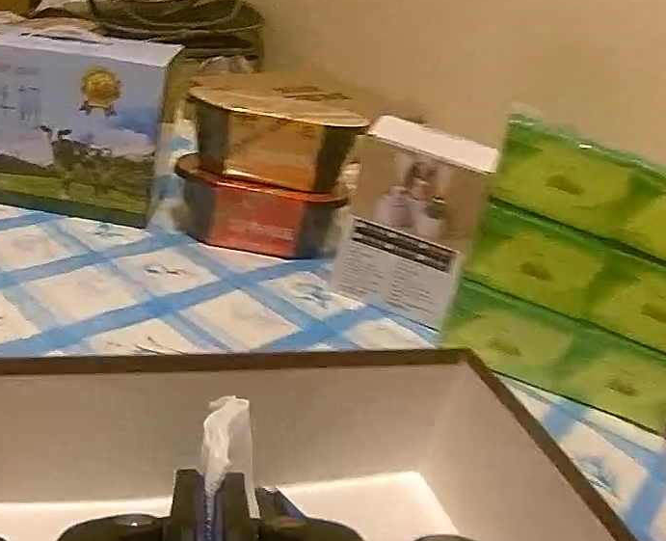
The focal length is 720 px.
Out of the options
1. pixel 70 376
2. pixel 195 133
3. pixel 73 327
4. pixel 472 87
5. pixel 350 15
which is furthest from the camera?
pixel 350 15

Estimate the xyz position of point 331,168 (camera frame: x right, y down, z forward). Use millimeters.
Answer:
(-1, -113, 796)

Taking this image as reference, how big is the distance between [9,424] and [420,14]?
1.190m

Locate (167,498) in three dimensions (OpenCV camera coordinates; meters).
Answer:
(-0.108, 0.151, 0.451)

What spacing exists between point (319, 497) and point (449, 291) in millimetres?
318

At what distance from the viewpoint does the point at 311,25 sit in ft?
4.915

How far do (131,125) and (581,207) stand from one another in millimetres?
487

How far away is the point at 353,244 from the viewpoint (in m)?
0.767

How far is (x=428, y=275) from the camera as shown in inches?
29.53

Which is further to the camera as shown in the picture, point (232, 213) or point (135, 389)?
point (232, 213)

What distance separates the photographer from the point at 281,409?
1.487 ft

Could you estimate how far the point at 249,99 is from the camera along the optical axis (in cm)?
80.7

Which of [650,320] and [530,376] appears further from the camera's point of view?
[530,376]

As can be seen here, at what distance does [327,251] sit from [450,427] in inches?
15.23

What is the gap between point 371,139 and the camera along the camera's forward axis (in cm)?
72.5

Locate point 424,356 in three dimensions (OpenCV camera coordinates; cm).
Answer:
(6.3, 5.8, 48.6)

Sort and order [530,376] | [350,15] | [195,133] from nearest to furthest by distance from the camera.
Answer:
[530,376] → [195,133] → [350,15]

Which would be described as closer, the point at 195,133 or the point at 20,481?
the point at 20,481

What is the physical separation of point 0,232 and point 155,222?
0.637ft

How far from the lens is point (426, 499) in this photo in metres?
0.519

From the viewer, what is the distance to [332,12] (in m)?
1.461

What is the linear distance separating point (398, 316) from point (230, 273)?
0.187m

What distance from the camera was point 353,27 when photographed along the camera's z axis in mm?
1438
